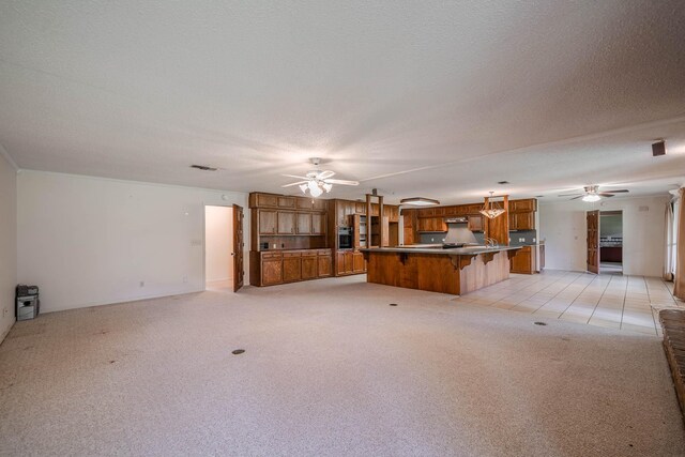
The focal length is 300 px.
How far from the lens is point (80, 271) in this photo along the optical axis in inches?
212

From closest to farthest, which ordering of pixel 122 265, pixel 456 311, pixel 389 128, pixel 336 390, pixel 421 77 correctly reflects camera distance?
1. pixel 421 77
2. pixel 336 390
3. pixel 389 128
4. pixel 456 311
5. pixel 122 265

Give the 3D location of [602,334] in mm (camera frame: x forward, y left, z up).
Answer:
(3705, -3242, -1324)

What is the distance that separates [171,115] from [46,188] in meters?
4.27

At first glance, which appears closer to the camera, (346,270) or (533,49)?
(533,49)

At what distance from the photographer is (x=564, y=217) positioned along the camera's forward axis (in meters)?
10.2

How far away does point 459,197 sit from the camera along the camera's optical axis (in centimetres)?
906

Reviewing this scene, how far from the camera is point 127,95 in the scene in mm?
2328

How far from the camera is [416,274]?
6.91 metres

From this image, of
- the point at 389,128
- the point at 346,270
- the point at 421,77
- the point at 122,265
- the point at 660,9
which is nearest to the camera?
the point at 660,9

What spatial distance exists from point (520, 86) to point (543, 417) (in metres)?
2.39

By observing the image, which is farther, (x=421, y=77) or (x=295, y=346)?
(x=295, y=346)

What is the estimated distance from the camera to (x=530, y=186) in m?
7.00

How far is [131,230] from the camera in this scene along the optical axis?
19.5 feet

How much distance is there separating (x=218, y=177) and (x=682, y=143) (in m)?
6.76

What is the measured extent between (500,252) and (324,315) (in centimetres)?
559

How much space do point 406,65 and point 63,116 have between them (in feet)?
10.0

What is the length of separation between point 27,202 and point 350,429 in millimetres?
6311

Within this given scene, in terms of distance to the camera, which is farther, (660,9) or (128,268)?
(128,268)

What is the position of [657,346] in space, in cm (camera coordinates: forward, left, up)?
(330, -351, -131)

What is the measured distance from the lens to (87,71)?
1.98 m

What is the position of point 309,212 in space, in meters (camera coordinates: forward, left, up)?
(8.86, 0.98, 0.48)

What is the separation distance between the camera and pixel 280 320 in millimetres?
4469
